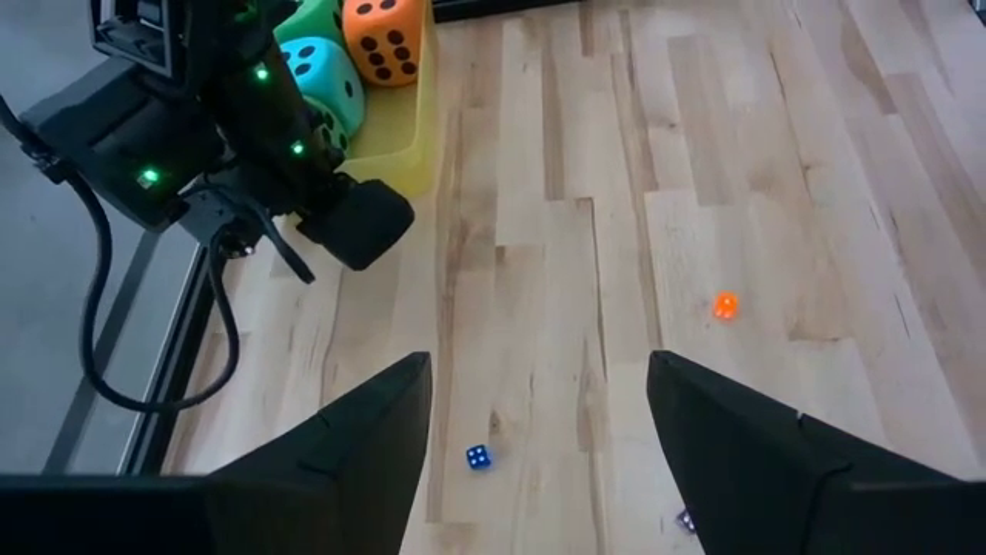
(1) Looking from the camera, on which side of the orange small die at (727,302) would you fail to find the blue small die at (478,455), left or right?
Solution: right
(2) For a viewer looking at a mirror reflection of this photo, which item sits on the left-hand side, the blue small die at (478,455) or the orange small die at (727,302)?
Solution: the orange small die
